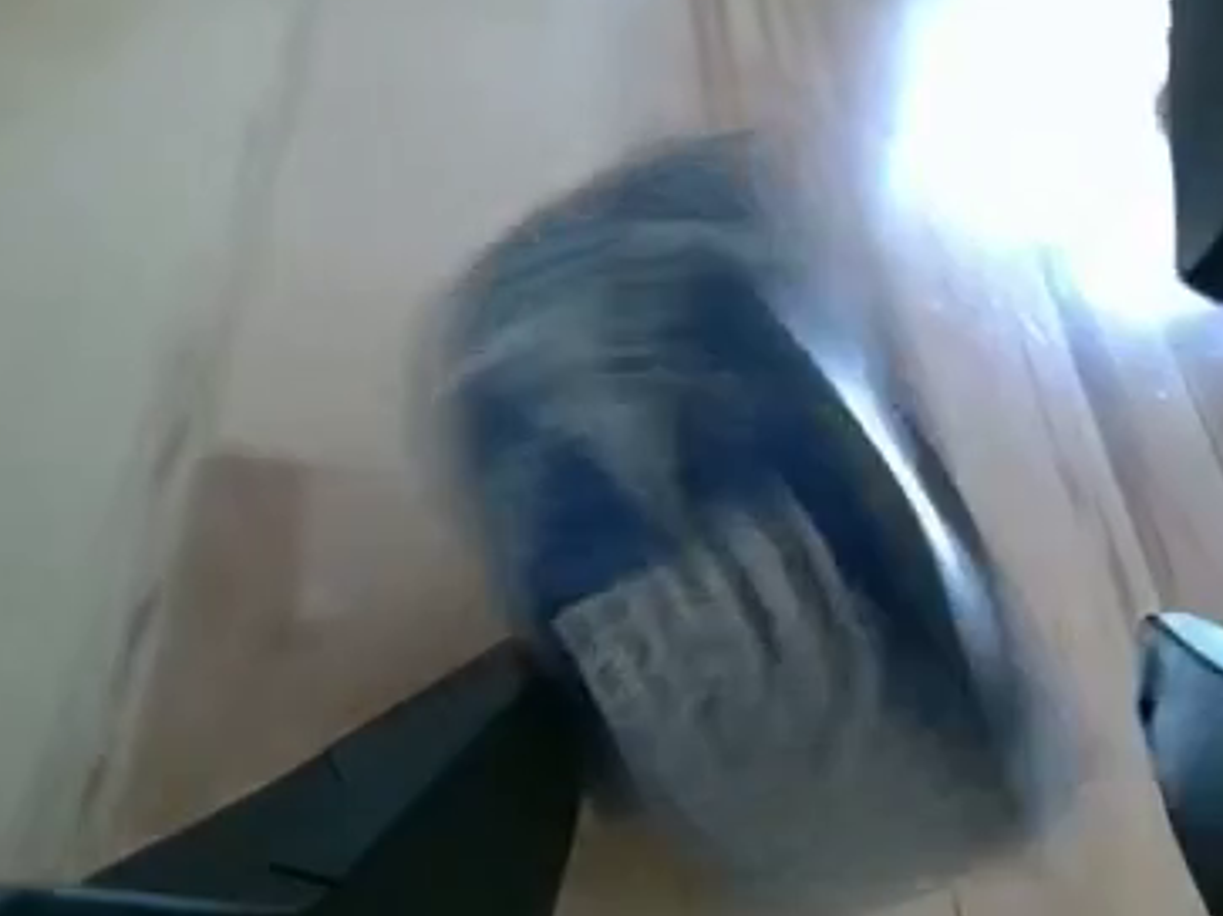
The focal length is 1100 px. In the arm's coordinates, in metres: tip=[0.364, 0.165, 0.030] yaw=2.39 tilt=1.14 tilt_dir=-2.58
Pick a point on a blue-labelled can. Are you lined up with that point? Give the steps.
Blue-labelled can: at (739, 658)
Where the gripper would land if lowered vertically: (882, 660)
Gap right in the image ≈ -0.020 m
Gap up in the image ≈ -0.011 m
Image right, in the arm's axes = (cos(yaw), sin(yaw)) = (cos(2.39), sin(2.39)) = (-0.731, 0.683)
Image up, in the arm's axes = (-sin(yaw), cos(yaw)) = (-0.683, -0.731)
Move = gap right × image right + gap up × image up = -0.020 × (-0.731, 0.683) + (-0.011) × (-0.683, -0.731) = (0.022, -0.006) m
Goal = tip + move = (0.364, 0.165) + (0.022, -0.006) = (0.386, 0.159) m
Distance to move = √(0.022² + (-0.006)²) = 0.023 m
Lined up (within 0.02 m)? 0.023 ≥ 0.02, so no
